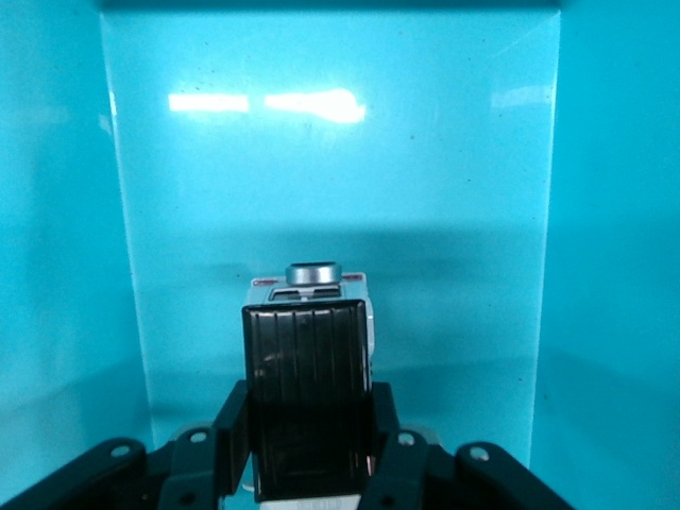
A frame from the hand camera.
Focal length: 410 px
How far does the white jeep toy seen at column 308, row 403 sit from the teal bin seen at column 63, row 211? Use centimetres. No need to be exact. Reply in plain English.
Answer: Estimated: 12 cm.
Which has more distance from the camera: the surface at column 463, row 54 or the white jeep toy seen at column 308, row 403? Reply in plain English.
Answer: The surface at column 463, row 54 is farther.
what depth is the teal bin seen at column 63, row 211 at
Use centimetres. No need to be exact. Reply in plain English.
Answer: Roughly 16 cm from the viewpoint.
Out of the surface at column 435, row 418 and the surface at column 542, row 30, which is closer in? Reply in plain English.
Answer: The surface at column 542, row 30, by the look of it.
